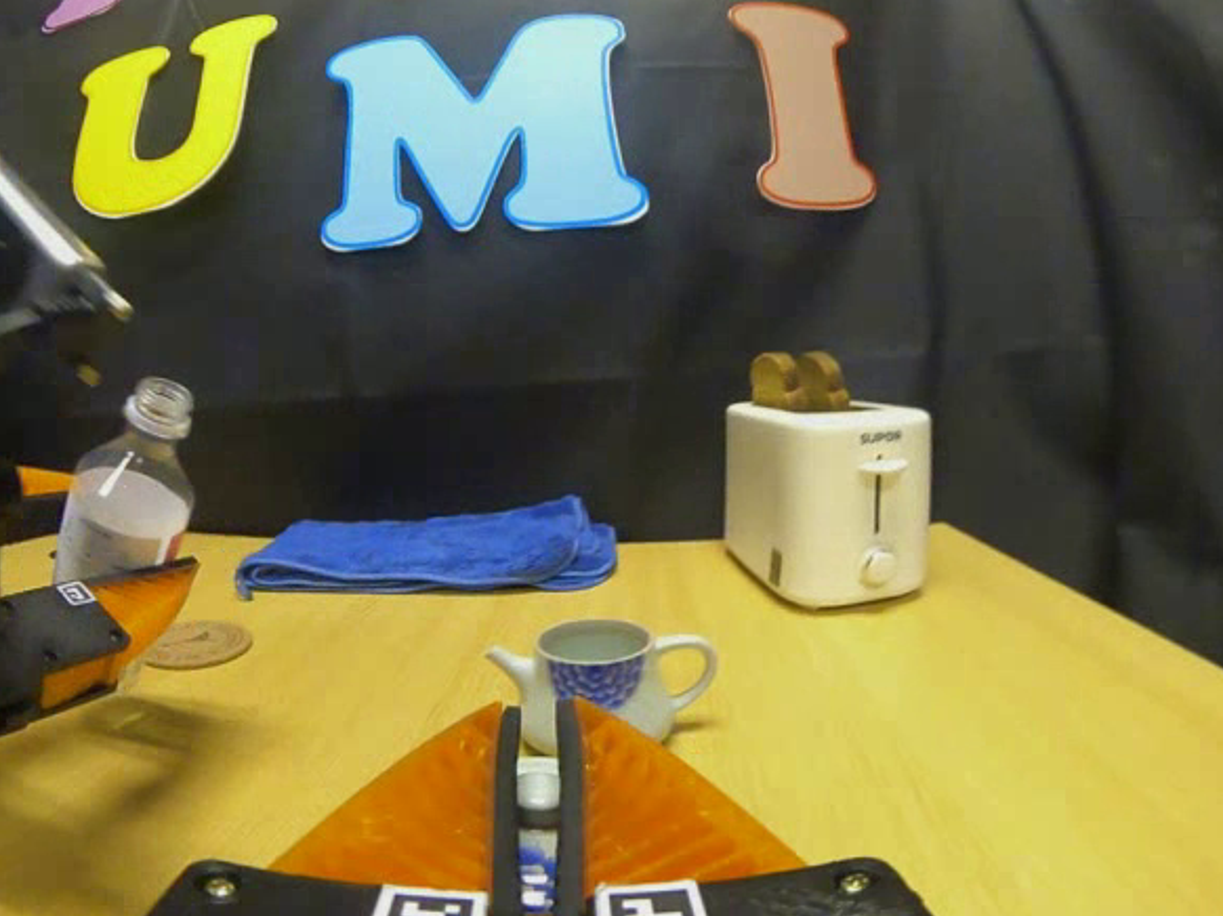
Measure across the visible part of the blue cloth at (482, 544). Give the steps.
Actual span ≈ 35.0 cm
Endpoints: (256, 551), (615, 541)
Span in pixels = √((615 - 256)² + (551 - 541)²) = 359 px
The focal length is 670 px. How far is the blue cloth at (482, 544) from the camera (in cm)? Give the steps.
Distance = focal length × actual span / span in pixels = 670 × 35.0 / 359 = 65.3 cm
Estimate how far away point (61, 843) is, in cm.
18.2
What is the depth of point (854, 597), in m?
0.454
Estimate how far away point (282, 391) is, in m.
0.726
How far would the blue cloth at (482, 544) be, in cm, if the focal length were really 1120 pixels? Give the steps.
Distance = focal length × actual span / span in pixels = 1120 × 35.0 / 359 = 109.2 cm
